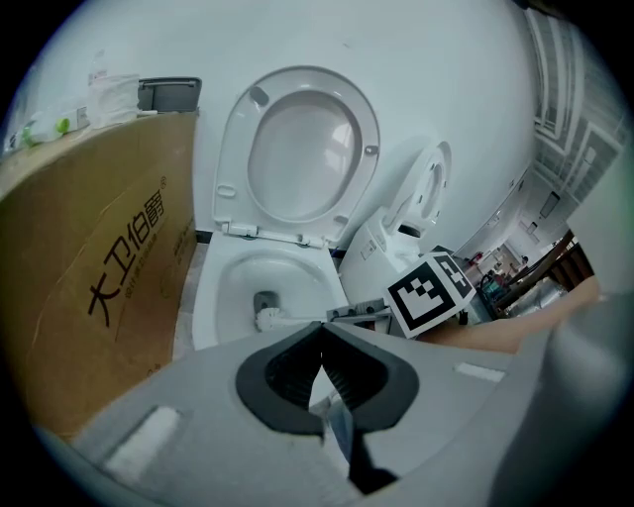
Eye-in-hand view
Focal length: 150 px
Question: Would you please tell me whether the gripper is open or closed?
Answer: The gripper looks closed or nearly closed, as the tips of its two black fingers meet.

Question: Looking at this photo, is the point at <439, 272> farther from the camera than the point at <268, 318>?
Answer: No

Question: Roughly how far is the point at <268, 318> from the point at <211, 253> in the actual scene? Report lengths in cm. Number only.
Answer: 22

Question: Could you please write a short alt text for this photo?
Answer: A wrist-level fisheye view shows a gripper in front of white toilets, with a large cardboard box on the left and a black-and-white marker cube on the right.

Question: What distance separates the white ceramic toilet bowl at <214, 298> from the camera? Report lengths in cm. Number only.
Answer: 25

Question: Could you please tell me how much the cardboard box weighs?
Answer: I'm sorry, but the weight of the cardboard box can't be told from this photo.

